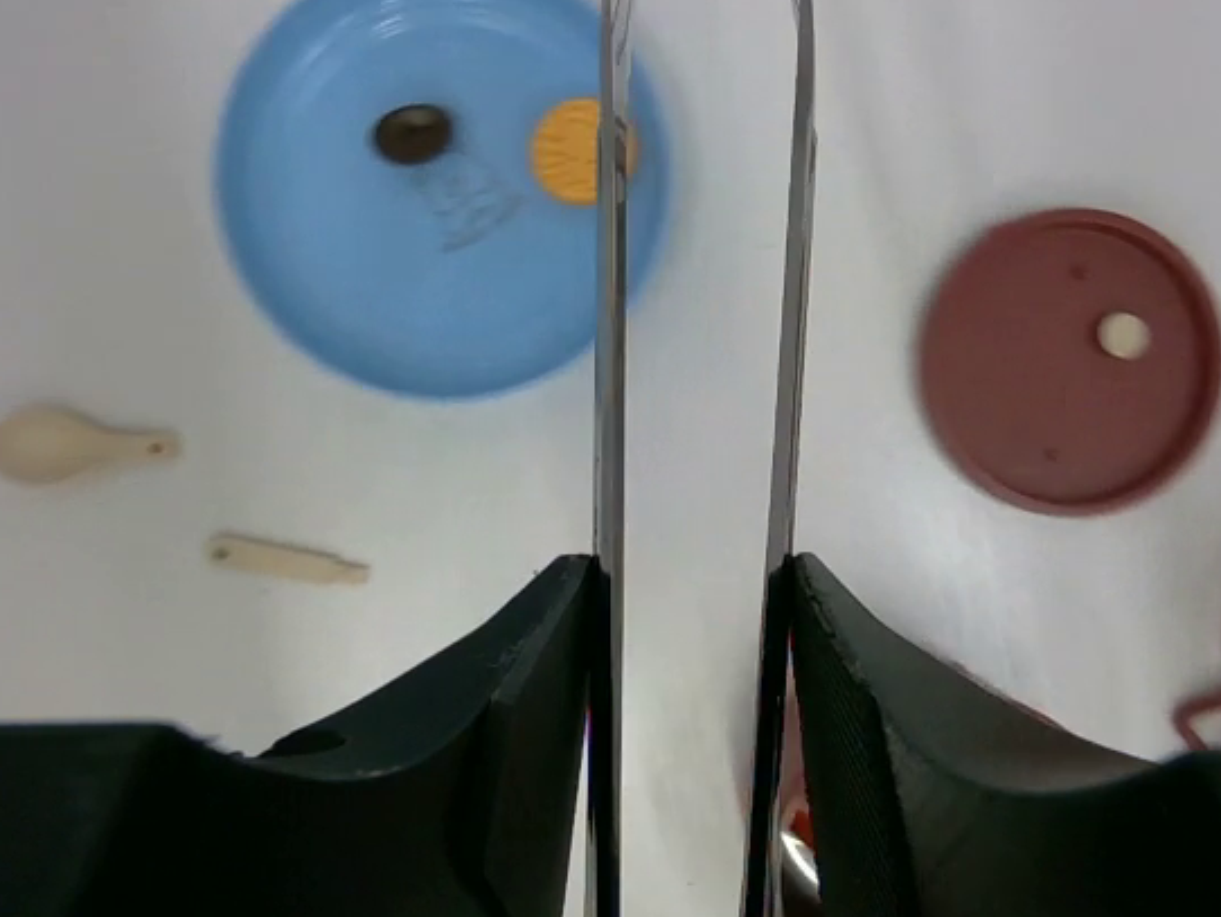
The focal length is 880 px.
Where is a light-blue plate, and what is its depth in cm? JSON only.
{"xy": [435, 280], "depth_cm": 40.6}
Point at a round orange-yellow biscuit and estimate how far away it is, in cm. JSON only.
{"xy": [566, 136], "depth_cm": 39.7}
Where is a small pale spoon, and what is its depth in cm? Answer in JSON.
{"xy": [41, 444], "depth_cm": 39.3}
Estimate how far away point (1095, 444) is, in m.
0.421
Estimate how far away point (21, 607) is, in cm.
40.3
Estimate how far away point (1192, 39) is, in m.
0.425
